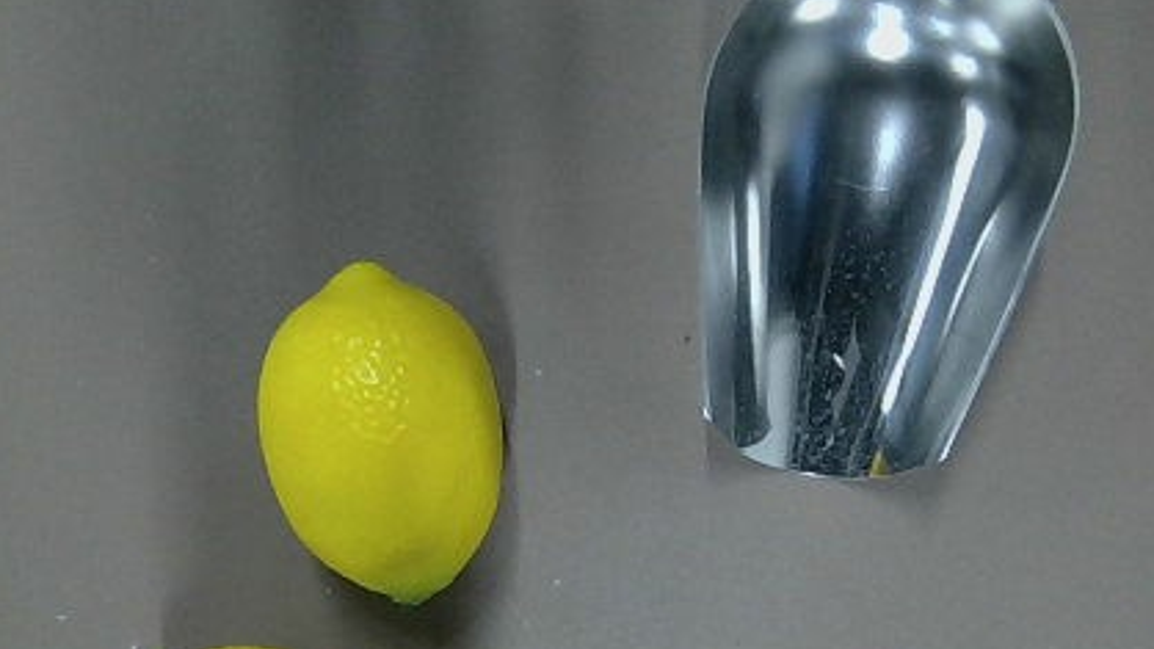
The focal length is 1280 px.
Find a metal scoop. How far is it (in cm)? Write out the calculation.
Position in the image: (890, 111)
Endpoints: (702, 164), (1067, 164)
Apparent span = 1067 - 702 = 365 px
Real span: about 9.7 cm
Depth = focal length * real span / apparent span = 1280 * 9.7 / 365 = 34.0 cm
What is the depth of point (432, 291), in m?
0.39
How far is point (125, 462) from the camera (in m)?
0.40
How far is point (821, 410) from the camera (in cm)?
37.2
